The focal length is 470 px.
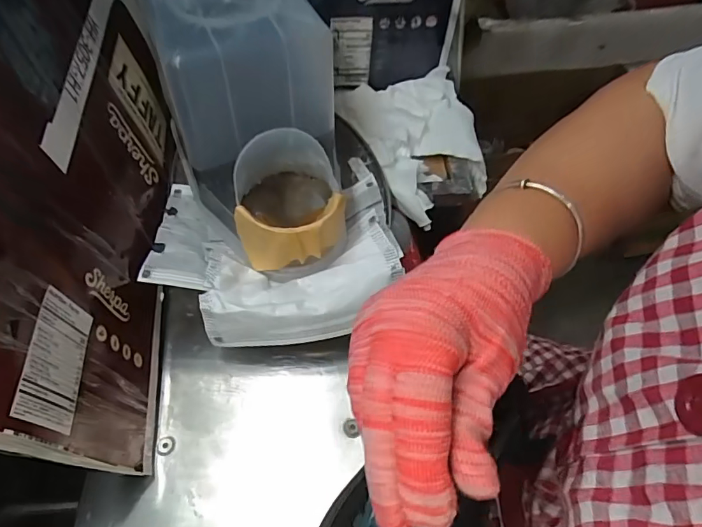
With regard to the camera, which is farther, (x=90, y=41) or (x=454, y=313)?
(x=90, y=41)

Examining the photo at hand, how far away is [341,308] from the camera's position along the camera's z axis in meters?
0.373

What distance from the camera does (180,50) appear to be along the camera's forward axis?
1.130ft

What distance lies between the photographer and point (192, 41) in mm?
346

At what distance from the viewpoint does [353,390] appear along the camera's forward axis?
0.211 metres

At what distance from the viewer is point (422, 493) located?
17.4 cm

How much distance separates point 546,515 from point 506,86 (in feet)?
3.801

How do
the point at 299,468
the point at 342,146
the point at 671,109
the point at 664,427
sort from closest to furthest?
1. the point at 664,427
2. the point at 671,109
3. the point at 299,468
4. the point at 342,146

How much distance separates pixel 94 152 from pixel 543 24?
1.144 m

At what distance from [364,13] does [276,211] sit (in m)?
0.250

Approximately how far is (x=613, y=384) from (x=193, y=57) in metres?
0.339

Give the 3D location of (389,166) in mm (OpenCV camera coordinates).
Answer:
(39, -99, 490)

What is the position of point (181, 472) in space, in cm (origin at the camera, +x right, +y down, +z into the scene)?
(-13.0, 16.1, 35.1)

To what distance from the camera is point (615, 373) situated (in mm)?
236

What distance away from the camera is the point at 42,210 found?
28.5 cm

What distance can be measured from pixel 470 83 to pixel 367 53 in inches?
28.09

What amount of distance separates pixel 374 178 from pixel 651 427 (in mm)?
328

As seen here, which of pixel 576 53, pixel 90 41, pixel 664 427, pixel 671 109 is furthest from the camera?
pixel 576 53

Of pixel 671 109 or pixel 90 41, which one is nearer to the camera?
pixel 671 109

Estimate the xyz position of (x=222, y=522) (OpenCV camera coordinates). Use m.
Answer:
(-0.092, 0.186, 0.327)

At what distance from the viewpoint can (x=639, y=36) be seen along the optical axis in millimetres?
1231

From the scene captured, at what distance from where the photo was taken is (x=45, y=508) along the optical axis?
36.9 cm

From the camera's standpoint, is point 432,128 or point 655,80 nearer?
point 655,80
